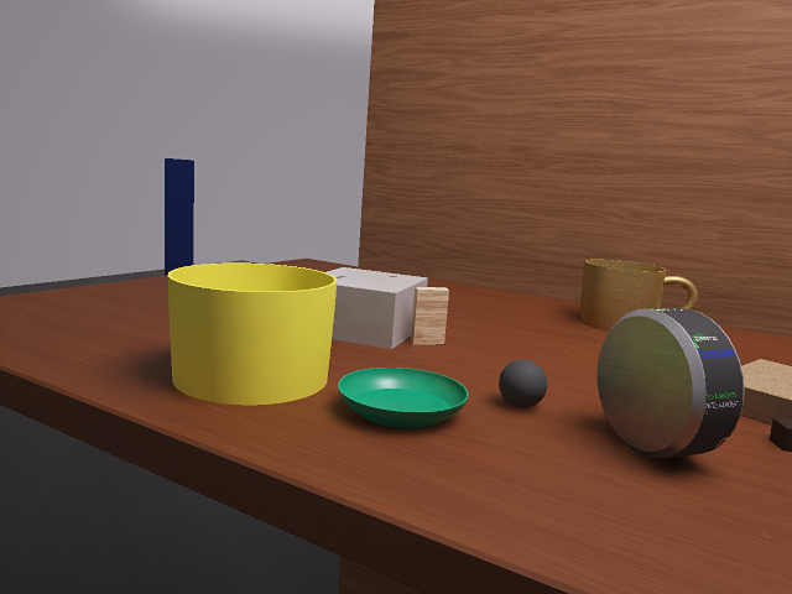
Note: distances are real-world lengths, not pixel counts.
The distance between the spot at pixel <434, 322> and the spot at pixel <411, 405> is 168 mm.
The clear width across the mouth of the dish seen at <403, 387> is 81 mm.
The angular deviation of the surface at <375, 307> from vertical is 0 degrees.
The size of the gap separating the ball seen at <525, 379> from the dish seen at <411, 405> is 28 mm.
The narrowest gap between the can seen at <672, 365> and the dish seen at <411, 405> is 81 mm.
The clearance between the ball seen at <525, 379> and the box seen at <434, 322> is 135 mm.
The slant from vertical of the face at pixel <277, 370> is 3 degrees.
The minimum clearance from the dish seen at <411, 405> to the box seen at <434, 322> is 121 mm.
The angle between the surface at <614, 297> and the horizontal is 88 degrees.
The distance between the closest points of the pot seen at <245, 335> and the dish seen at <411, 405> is 20 mm.
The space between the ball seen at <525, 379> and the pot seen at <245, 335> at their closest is 119 mm.
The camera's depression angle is 11 degrees.
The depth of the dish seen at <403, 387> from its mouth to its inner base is 12 mm.
